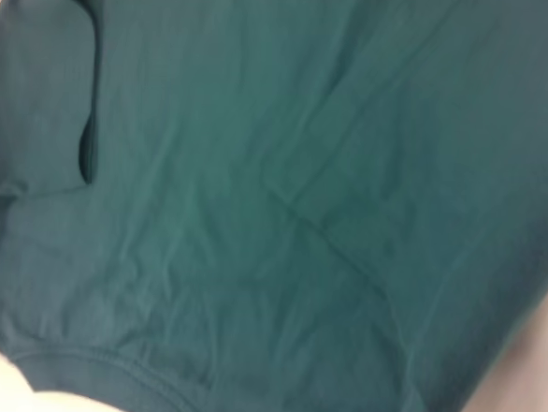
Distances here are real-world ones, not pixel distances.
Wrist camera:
Measured point to point, the spot at pixel [450, 220] and the spot at pixel [367, 61] are 0.087 meters apart.
Measured point to point, the spot at pixel [2, 355] and the spot at pixel [265, 292] are 0.208 meters apart.
Measured point to point, the spot at pixel [119, 92] and the spot at pixel [295, 360] are 0.207 meters apart.
